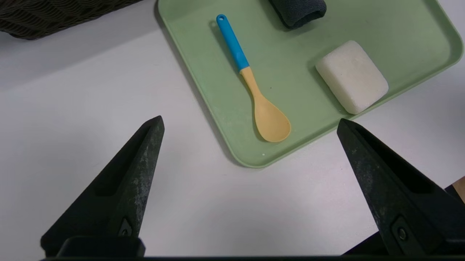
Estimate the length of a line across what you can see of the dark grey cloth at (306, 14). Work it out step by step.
Physical span ≈ 6.0 cm
Opposite edges: (278, 14), (324, 14)
Span in the image = 324 - 278 = 46 px
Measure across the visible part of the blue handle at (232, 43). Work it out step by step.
Physical span ≈ 7.8 cm
Opposite edges: (219, 14), (244, 68)
Span in the image = √((244 - 219)² + (68 - 14)²) = 60 px
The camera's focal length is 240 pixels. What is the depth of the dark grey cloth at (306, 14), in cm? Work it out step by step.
Depth = focal length × physical span / span in the image = 240 × 6.0 / 46 = 31.3 cm
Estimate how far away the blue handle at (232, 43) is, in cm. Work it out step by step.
Depth = focal length × physical span / span in the image = 240 × 7.8 / 60 = 31.2 cm
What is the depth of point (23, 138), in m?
0.272
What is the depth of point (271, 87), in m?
0.311
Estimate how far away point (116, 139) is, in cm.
28.2
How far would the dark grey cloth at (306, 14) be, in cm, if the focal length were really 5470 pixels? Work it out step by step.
Depth = focal length × physical span / span in the image = 5470 × 6.0 / 46 = 713.5 cm
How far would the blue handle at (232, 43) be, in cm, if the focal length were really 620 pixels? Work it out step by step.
Depth = focal length × physical span / span in the image = 620 × 7.8 / 60 = 80.6 cm
